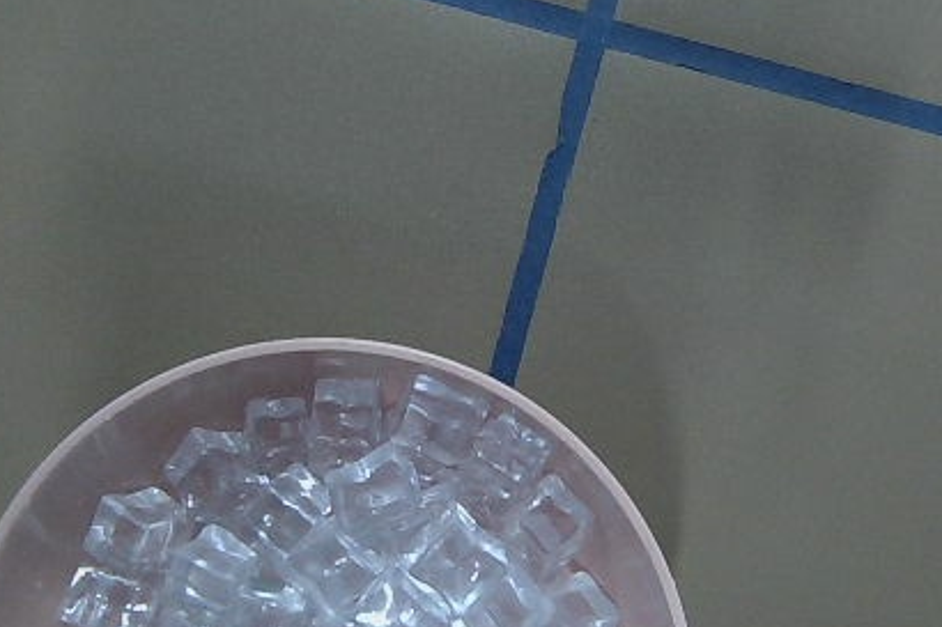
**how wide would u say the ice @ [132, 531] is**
25 millimeters

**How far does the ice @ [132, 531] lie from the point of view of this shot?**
333 millimeters

